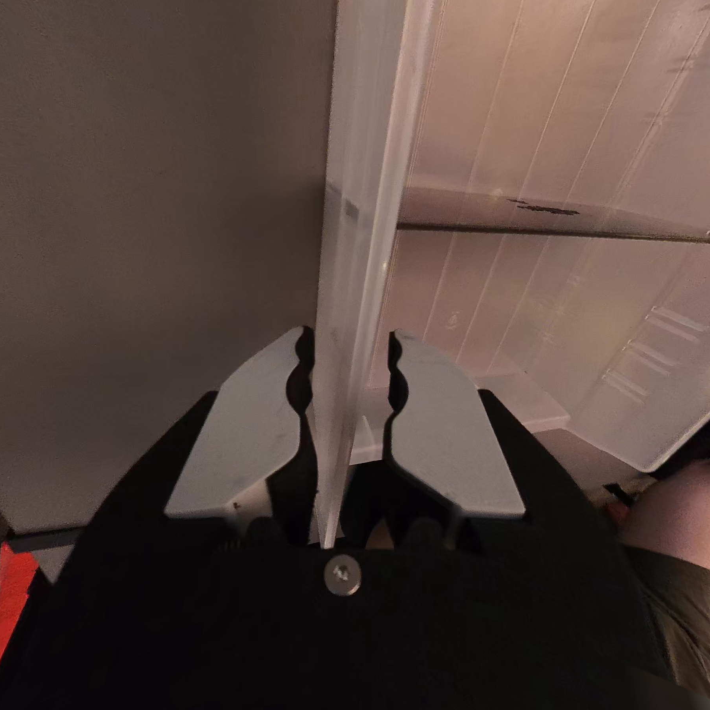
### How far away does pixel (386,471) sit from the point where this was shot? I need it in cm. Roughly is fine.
27 cm.

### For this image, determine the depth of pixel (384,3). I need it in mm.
69 mm.

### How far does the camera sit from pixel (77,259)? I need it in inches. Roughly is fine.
5 in.

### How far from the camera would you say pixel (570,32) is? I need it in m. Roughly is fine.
0.14 m.

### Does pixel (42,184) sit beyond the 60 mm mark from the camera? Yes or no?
Yes.

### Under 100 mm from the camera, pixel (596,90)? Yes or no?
No.

